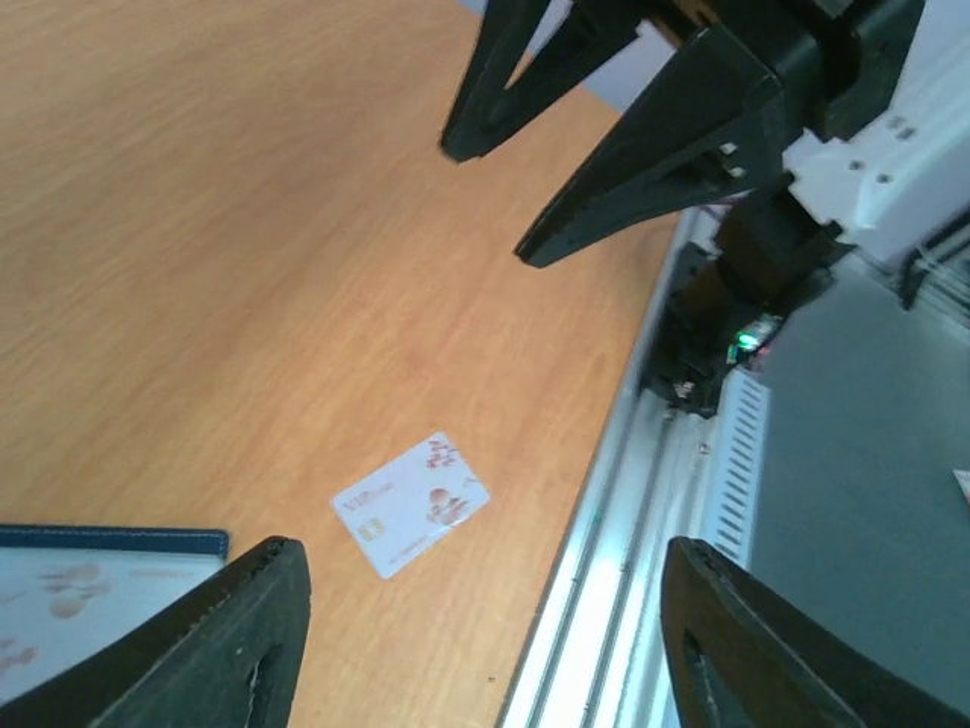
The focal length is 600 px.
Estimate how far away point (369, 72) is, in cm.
54.6
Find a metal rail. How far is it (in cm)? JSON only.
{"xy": [607, 502], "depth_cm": 39.8}
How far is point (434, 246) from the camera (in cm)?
46.2
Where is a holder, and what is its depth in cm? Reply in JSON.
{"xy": [91, 583], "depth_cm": 26.2}
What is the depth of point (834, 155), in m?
0.384
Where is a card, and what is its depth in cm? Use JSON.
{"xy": [411, 505], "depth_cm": 34.7}
